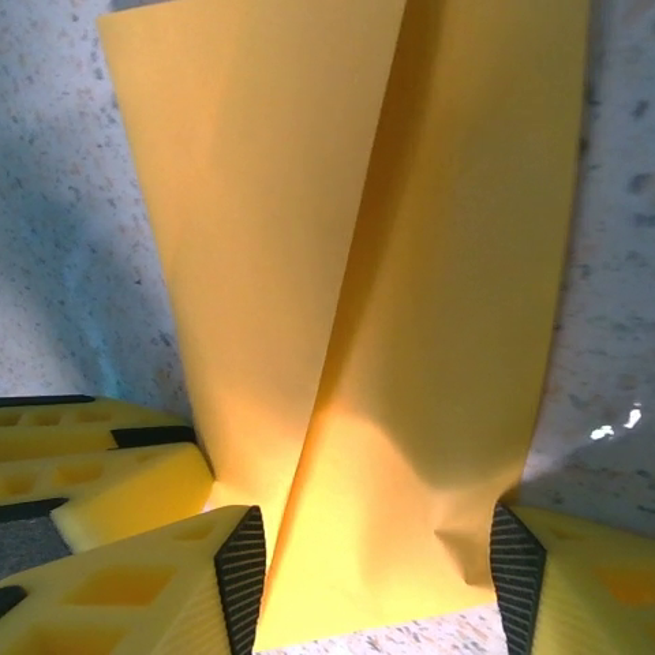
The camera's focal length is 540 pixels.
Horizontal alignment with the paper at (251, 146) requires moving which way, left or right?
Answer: left
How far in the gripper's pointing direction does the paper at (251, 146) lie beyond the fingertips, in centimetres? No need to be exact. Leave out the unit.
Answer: 3
